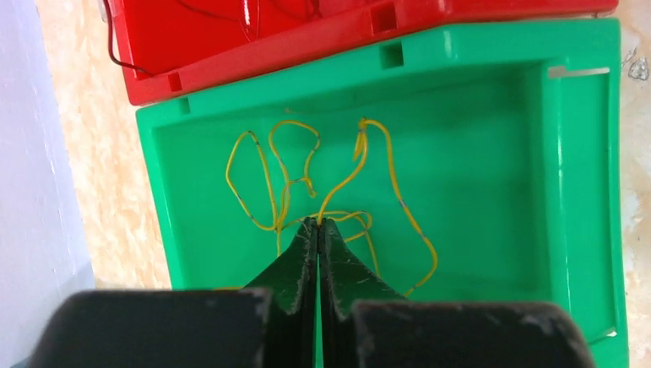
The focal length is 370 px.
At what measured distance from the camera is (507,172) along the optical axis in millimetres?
160

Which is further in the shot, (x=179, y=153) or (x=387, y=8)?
(x=179, y=153)

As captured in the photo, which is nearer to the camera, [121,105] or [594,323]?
[594,323]

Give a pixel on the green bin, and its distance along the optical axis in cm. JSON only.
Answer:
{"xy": [584, 190], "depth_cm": 11.7}

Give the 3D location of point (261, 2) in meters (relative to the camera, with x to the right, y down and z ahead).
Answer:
(-0.036, -0.103, 0.204)

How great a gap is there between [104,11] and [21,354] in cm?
35.1

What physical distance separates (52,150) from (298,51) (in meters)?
0.38

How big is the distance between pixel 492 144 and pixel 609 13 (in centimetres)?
6.2

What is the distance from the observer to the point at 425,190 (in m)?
0.18

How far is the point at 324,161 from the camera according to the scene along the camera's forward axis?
0.21 meters

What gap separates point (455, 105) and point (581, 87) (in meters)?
0.06

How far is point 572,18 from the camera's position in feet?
0.34

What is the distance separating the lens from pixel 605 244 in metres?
0.12

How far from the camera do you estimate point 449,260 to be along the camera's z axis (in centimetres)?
18.1

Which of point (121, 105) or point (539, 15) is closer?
point (539, 15)

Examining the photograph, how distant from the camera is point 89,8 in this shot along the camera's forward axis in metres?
0.29

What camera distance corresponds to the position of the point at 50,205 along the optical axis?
0.38m

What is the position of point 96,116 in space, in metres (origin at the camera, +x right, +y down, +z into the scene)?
(-0.204, -0.061, 0.319)

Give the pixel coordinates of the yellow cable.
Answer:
(393, 181)
